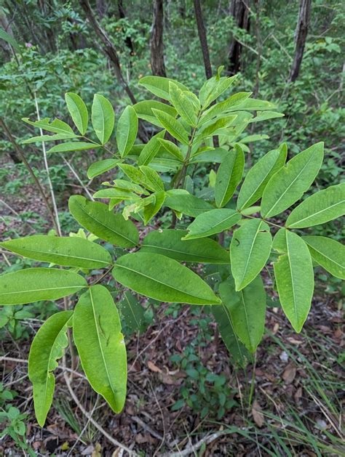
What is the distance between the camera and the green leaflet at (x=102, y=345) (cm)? Maybe 19.2 centimeters.
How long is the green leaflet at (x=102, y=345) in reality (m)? I'd say 0.075 meters.
